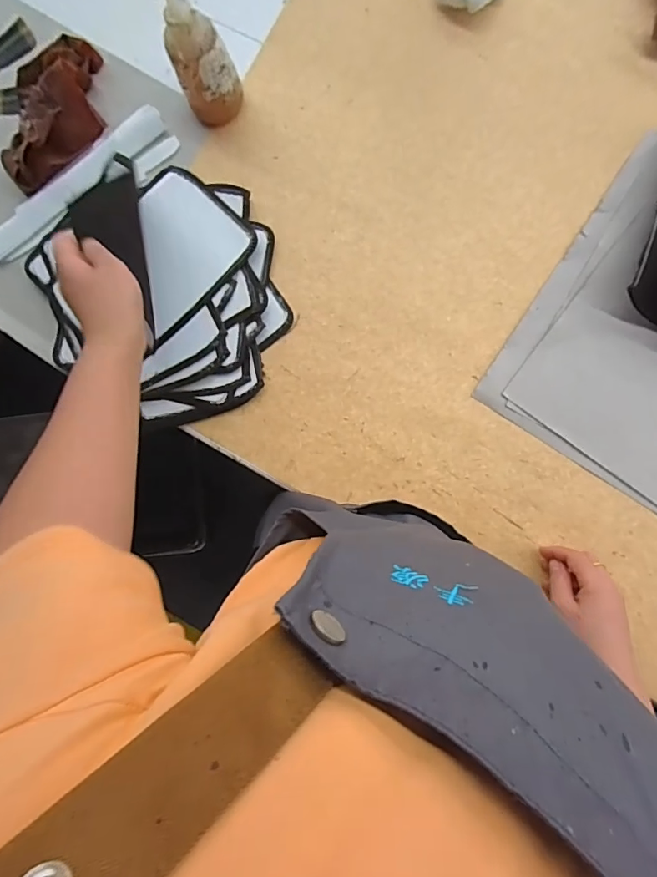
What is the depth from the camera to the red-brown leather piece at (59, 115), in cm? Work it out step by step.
Edge pixels: (72, 36), (27, 196)
Real size across the view ~ 19.6 cm
Apparent size = sqrt((72 - 27)**2 + (196 - 36)**2) = 166 px
Focal length ~ 480 px
Depth = focal length * real size / apparent size = 480 * 19.6 / 166 = 56.7 cm
